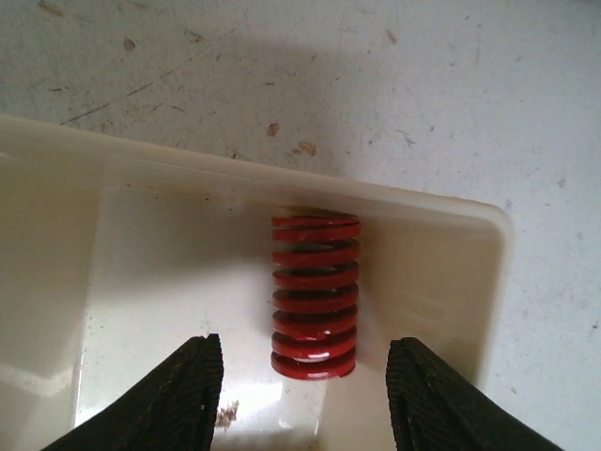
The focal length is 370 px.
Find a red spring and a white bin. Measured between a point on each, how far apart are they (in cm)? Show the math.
Red spring: pixel (314, 340), depth ≈ 11.6 cm
White bin: pixel (136, 243), depth ≈ 12.7 cm
Offset in the image plane ≈ 6.9 cm
Depth offset = 12.7 − 11.6 = 1.1 cm
Straight-line distance = √(offset in the image plane² + depth offset²) = √(6.9² + 1.1²) = 7.0 cm
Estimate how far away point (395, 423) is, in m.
0.087
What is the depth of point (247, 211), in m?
0.136
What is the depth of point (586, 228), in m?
0.180
